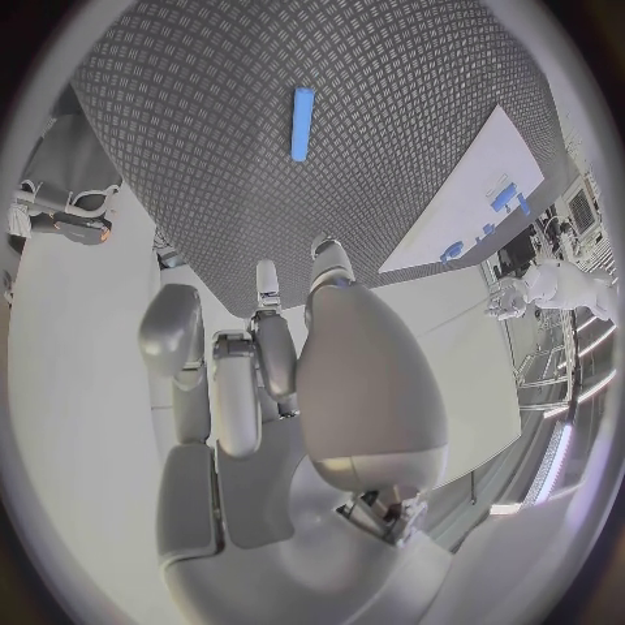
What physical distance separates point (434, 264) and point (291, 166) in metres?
0.568

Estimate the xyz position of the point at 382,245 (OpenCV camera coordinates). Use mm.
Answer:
(155, -110, 332)

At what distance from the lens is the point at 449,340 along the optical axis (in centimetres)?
100.1

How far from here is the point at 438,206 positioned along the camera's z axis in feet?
0.776

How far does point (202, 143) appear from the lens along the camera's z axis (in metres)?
0.105

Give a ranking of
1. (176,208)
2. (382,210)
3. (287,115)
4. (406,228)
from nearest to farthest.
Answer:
(287,115) → (176,208) → (382,210) → (406,228)

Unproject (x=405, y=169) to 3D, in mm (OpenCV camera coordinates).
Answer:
(127, -146, 176)

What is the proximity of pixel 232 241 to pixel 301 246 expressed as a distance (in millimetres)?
109

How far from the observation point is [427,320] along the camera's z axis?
1.044 m

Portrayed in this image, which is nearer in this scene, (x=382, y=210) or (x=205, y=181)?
(x=205, y=181)

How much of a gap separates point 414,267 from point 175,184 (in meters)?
0.578

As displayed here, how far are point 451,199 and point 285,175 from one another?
0.286 m

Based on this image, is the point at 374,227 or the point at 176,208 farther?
the point at 374,227

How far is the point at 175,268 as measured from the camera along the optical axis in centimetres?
112.4

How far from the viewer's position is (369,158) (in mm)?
159

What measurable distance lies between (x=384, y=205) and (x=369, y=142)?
10.3 centimetres

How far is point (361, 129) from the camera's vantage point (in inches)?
5.09

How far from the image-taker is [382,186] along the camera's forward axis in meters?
0.199

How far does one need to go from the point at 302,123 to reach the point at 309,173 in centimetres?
5.9

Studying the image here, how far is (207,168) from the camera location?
0.411 feet

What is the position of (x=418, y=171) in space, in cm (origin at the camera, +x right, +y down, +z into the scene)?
(15.0, -15.1, 17.8)

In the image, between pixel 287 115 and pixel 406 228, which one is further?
pixel 406 228

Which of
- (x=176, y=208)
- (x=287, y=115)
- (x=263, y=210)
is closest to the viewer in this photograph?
(x=287, y=115)
